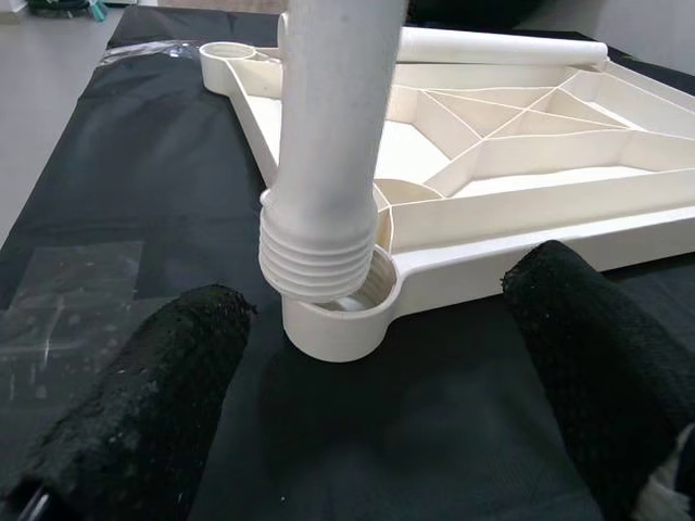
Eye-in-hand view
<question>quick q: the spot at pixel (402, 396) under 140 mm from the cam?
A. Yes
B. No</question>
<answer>B</answer>
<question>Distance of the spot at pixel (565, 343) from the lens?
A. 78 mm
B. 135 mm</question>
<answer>A</answer>
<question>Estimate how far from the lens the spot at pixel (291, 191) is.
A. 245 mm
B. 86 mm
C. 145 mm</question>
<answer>C</answer>
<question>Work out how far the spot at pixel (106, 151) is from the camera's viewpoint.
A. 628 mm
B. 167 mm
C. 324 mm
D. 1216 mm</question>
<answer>C</answer>
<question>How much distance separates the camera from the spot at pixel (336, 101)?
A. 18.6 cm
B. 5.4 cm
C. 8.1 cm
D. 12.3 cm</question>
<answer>D</answer>
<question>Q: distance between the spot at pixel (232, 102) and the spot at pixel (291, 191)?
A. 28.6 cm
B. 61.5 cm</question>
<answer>A</answer>
